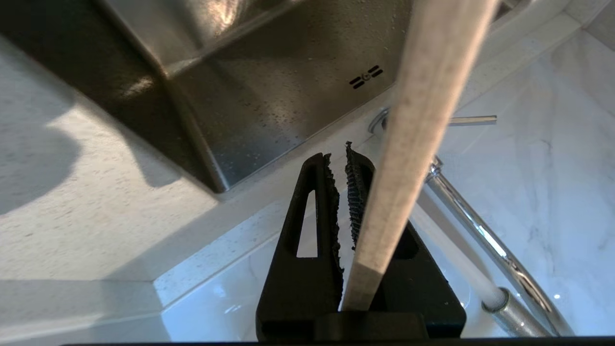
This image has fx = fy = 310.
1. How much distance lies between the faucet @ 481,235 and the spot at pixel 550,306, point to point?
9.6 cm
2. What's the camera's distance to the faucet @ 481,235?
38.1 cm
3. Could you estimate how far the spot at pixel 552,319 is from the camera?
30.8 cm
